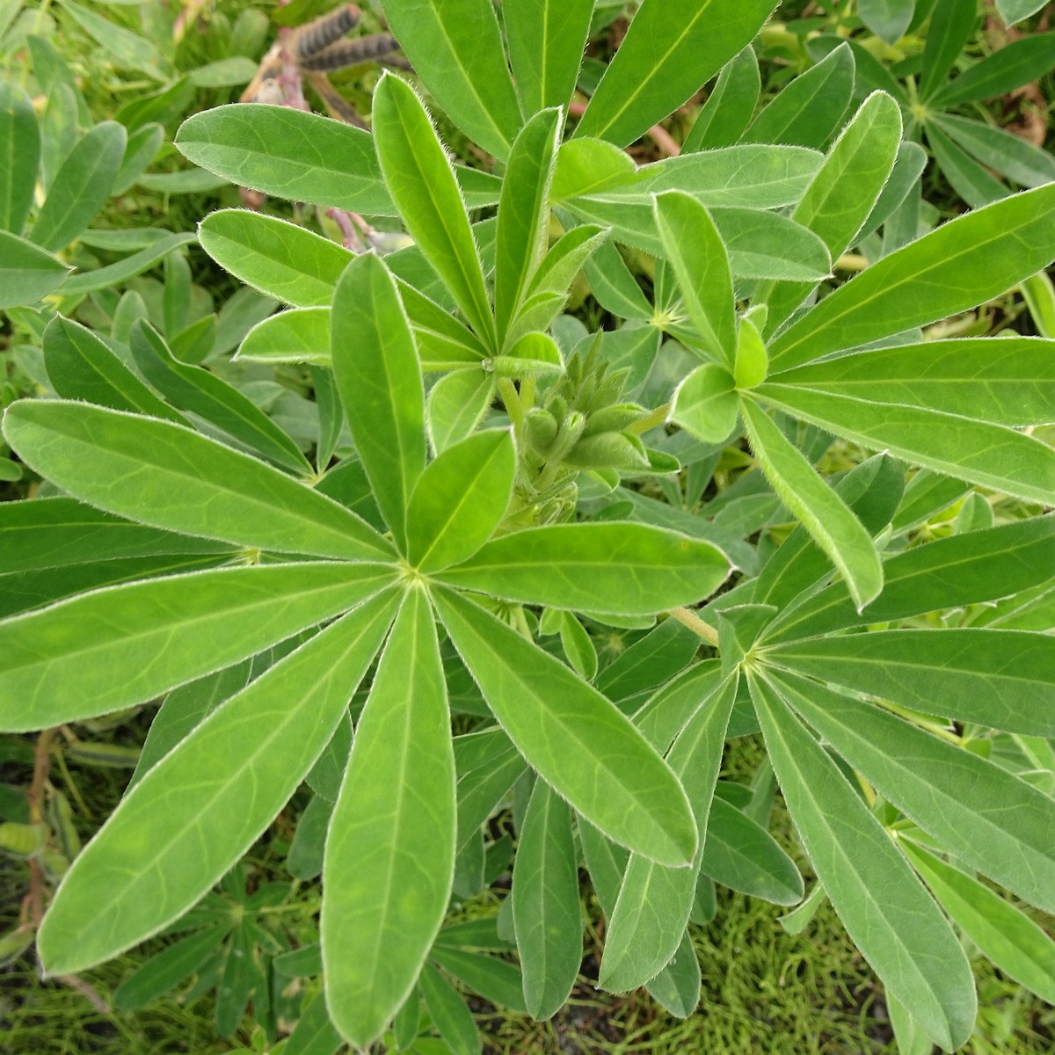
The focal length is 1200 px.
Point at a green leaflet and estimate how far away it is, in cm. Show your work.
Location: (389, 833)
Endpoints: (364, 1045), (421, 592)
Apparent size = sqrt((421 - 364)**2 + (1045 - 592)**2) = 457 px
Actual size ~ 6.2 cm
Distance from the camera = focal length * actual size / apparent size = 1200 * 6.2 / 457 = 16.3 cm
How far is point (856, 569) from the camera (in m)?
0.168
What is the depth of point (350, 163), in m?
0.215
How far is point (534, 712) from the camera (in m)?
0.174
